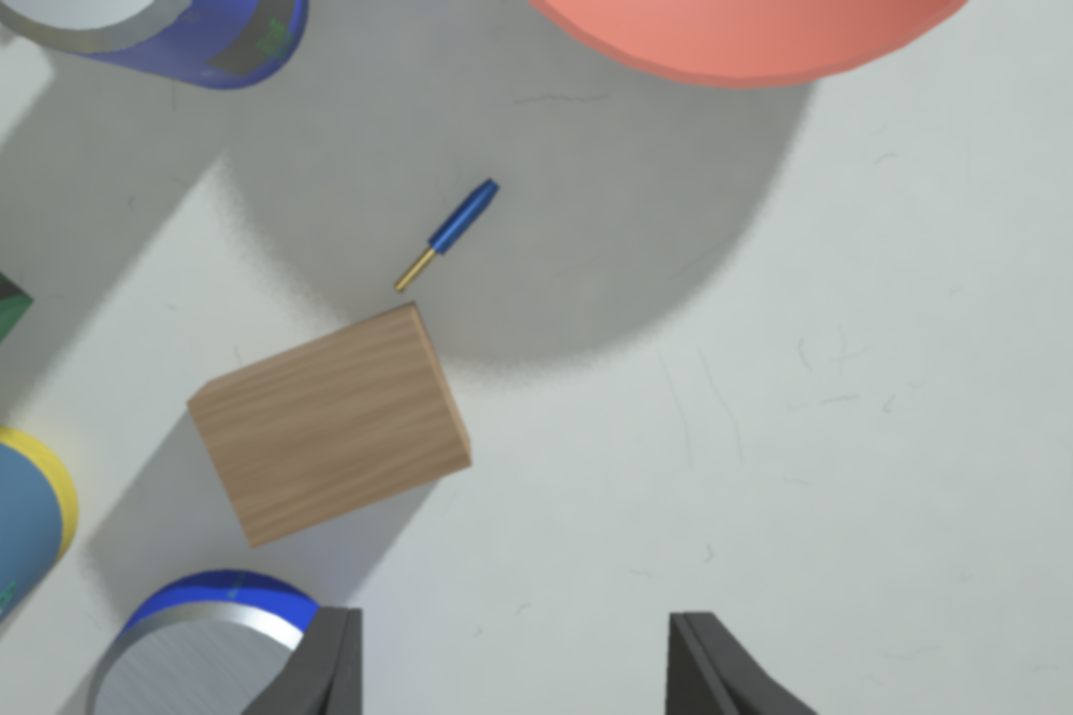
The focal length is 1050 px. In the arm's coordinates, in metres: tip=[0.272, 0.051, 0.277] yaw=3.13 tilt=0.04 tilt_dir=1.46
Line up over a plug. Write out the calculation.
Plug: at (450, 230)
Spot straight below the gripper: (476, 369)
Gap right in the picture: about -0.010 m
Gap up in the picture: about 0.046 m
Picture right, in the arm's axes = (cos(yaw), sin(yaw)) = (cos(3.13), sin(3.13)) = (-1.000, 0.012)
Picture up, in the arm's axes = (-sin(yaw), cos(yaw)) = (-0.012, -1.000)
Move = gap right * picture right + gap up * picture up = -0.010 * (-1.000, 0.012) + 0.046 * (-0.012, -1.000) = (0.009, -0.046) m
Goal = tip + move = (0.272, 0.051) + (0.009, -0.046) = (0.281, 0.005) m
Length of the move = sqrt(0.009^2 + (-0.046)^2) = 0.047 m
Lined up to begin with (within 0.02 m)? 0.047 >= 0.02, so no
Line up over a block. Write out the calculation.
Block: at (331, 425)
Spot straight below the gripper: (476, 369)
Gap right in the picture: about -0.044 m
Gap up in the picture: about -0.012 m
Picture right, in the arm's axes = (cos(yaw), sin(yaw)) = (cos(3.13), sin(3.13)) = (-1.000, 0.012)
Picture up, in the arm's axes = (-sin(yaw), cos(yaw)) = (-0.012, -1.000)
Move = gap right * picture right + gap up * picture up = -0.044 * (-1.000, 0.012) + (-0.012) * (-0.012, -1.000) = (0.044, 0.011) m
Goal = tip + move = (0.272, 0.051) + (0.044, 0.011) = (0.316, 0.062) m
Length of the move = sqrt(0.044^2 + 0.011^2) = 0.045 m
Lined up to begin with (within 0.02 m)? 0.045 >= 0.02, so no
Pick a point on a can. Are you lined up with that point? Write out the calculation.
Can: at (201, 645)
Spot straight below the gripper: (476, 369)
Gap right in the picture: about -0.085 m
Gap up in the picture: about -0.082 m
Picture right, in the arm's axes = (cos(yaw), sin(yaw)) = (cos(3.13), sin(3.13)) = (-1.000, 0.012)
Picture up, in the arm's axes = (-sin(yaw), cos(yaw)) = (-0.012, -1.000)
Move = gap right * picture right + gap up * picture up = -0.085 * (-1.000, 0.012) + (-0.082) * (-0.012, -1.000) = (0.086, 0.081) m
Goal = tip + move = (0.272, 0.051) + (0.086, 0.081) = (0.358, 0.132) m
Length of the move = sqrt(0.086^2 + 0.081^2) = 0.118 m
Lined up (within 0.02 m)? 0.118 >= 0.02, so no
